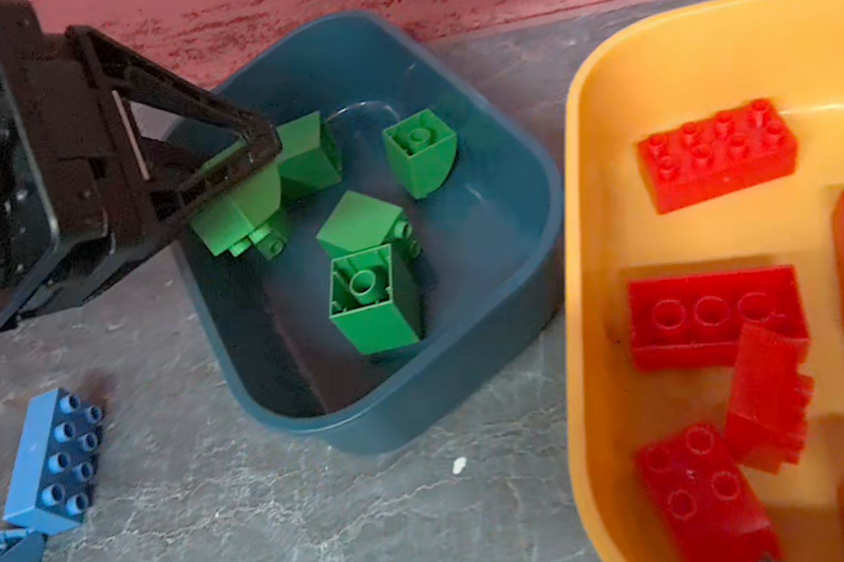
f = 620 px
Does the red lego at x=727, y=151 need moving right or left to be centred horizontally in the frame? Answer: left
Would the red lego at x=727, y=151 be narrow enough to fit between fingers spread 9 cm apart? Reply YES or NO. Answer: YES
